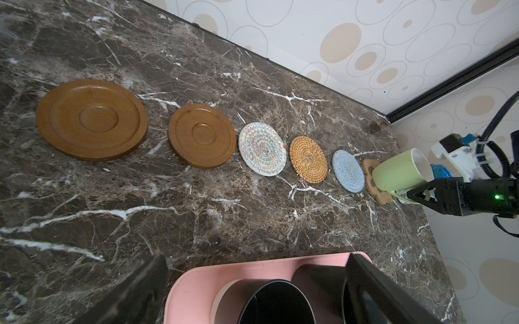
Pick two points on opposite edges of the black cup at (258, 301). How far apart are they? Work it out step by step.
Physical size: about 9.2 cm
Edges: (220, 301), (308, 301)
Size in pixels = 308 - 220 = 88 px
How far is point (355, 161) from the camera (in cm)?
48.5
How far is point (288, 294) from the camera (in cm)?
19.1
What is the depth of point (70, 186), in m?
0.207
